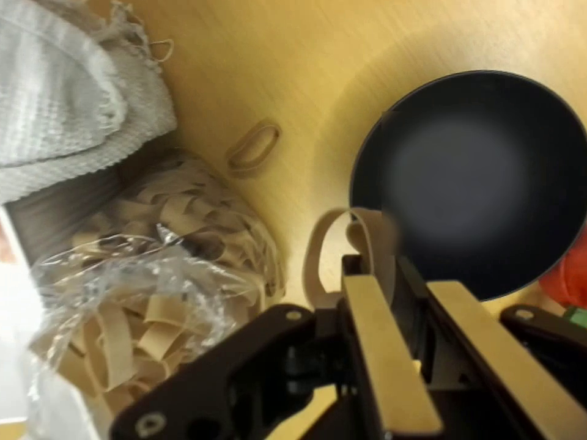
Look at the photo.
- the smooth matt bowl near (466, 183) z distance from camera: 38.0 cm
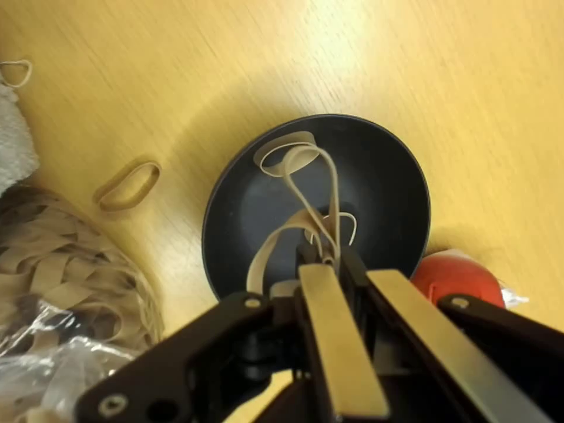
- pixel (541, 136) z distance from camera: 41.1 cm
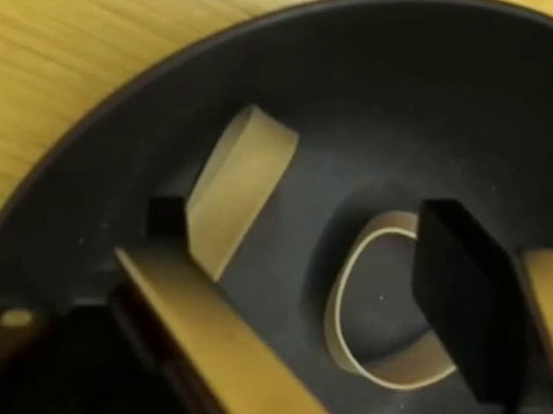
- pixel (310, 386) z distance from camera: 22.8 cm
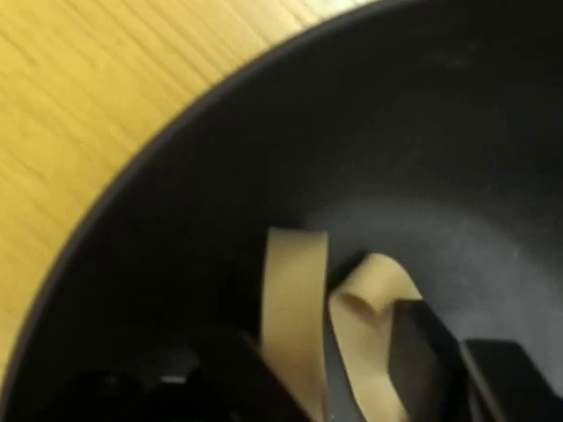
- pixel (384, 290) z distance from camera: 16.6 cm
